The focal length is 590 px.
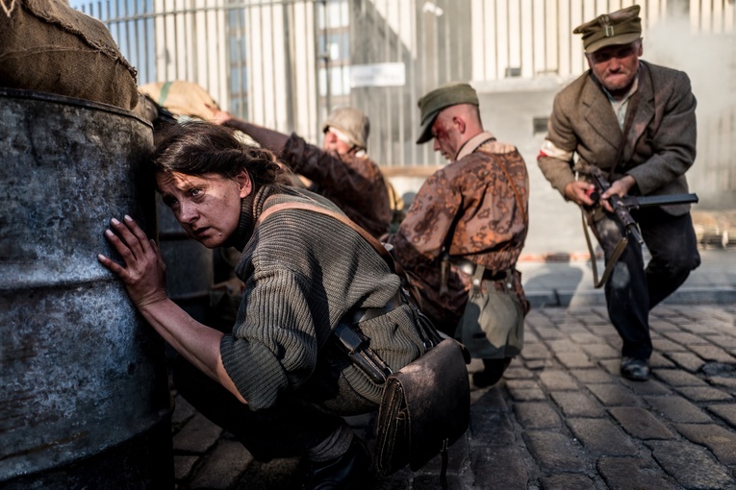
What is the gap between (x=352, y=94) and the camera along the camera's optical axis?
8.42 meters

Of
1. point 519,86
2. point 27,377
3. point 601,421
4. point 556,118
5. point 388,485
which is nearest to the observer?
point 27,377

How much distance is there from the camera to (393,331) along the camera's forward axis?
1.95m

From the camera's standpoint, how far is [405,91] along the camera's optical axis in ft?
27.4

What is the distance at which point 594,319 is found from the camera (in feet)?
16.2

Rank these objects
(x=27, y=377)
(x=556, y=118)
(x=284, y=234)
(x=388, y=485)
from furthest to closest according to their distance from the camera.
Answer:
(x=556, y=118) > (x=388, y=485) > (x=284, y=234) > (x=27, y=377)

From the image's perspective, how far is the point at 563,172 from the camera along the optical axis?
375 cm

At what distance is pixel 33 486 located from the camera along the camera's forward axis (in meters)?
1.45

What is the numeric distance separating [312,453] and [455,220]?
1.51 metres

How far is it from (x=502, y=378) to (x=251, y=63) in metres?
7.05

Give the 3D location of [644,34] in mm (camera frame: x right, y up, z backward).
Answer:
(3646, 2788, -7738)

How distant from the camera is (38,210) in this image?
57.0 inches

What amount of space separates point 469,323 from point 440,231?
499mm

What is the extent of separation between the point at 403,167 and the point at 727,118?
4.54 m

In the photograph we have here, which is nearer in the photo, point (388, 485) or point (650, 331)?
point (388, 485)

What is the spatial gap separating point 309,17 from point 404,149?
2354 mm

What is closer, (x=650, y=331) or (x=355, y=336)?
(x=355, y=336)

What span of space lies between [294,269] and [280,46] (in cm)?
778

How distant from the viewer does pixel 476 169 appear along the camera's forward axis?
3.06 meters

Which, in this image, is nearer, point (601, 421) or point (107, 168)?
point (107, 168)

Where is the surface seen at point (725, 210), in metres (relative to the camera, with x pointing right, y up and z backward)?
(5.03, 0.48, -8.23)

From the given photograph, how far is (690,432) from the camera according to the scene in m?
2.49

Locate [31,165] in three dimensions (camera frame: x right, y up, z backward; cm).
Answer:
(-82, 19, -143)
